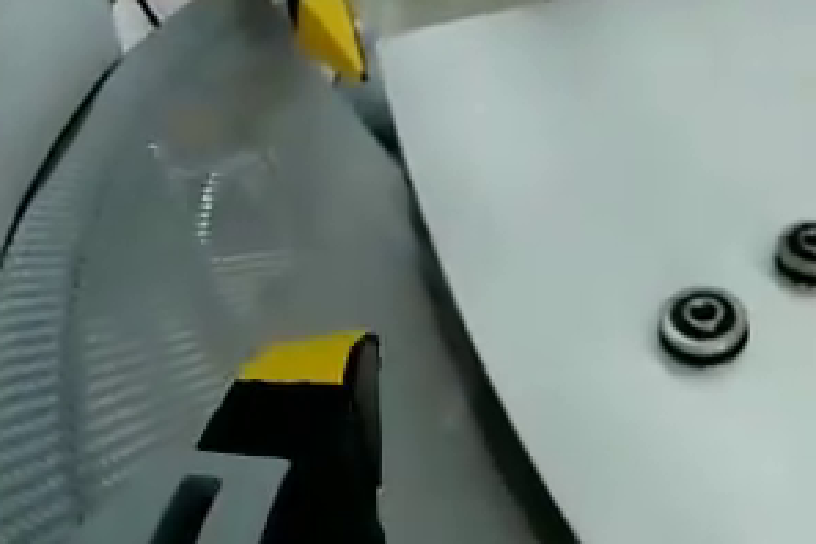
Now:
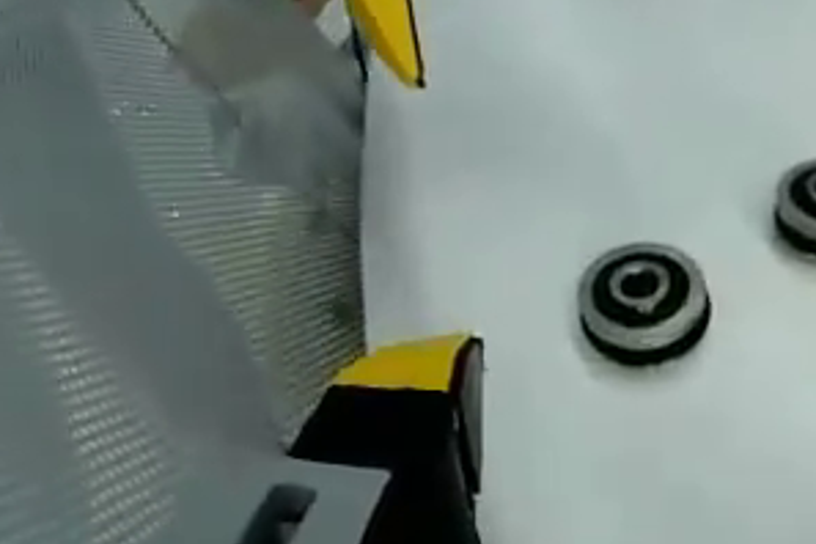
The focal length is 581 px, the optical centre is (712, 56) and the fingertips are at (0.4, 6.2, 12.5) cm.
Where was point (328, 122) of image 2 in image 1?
[371, 182]
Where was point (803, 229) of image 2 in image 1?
[798, 268]
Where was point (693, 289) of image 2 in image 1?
[738, 312]
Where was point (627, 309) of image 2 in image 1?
[696, 330]
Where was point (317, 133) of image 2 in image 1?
[359, 190]
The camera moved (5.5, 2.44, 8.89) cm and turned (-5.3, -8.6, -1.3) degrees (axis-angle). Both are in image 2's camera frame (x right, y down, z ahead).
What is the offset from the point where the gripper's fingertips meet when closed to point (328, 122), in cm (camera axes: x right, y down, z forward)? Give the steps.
In image 1: (371, 182)
Lens distortion: too large to triangulate
Estimated depth ≈ 26.9 cm
Right of the camera ≈ -21.3 cm
Down from the camera ≈ 3.7 cm
Offset = (right, down, depth) - fingertips = (-21.3, 3.7, 26.9) - (0.4, 6.2, 12.5) = (-21.7, -2.5, 14.4) cm
Between the fingers? no
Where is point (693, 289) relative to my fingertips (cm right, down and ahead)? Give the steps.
In image 1: (738, 312)
Lens distortion: large, but it has little effect on this depth
Without the rotation = (738, 312) rotated by (5.3, 8.6, 1.3) degrees = (819, 255)
Parallax in x = 819 - 693 = 126 px
Pixels from centre = 819 - 712 = 107 px
Depth = (focal length × move right - pixels from centre × move ahead) / parallax = (581 × 5.5 - 107 × 8.89) / 126 = (3195.5 - 951.23) / 126 = 2244.27 / 126 = 17.8 cm
Right of the camera ≈ -0.6 cm
Down from the camera ≈ 7.6 cm
Offset = (right, down, depth) - fingertips = (-0.6, 7.6, 17.8) - (0.4, 6.2, 12.5) = (-1.0, 1.4, 5.3) cm
Between the fingers? no
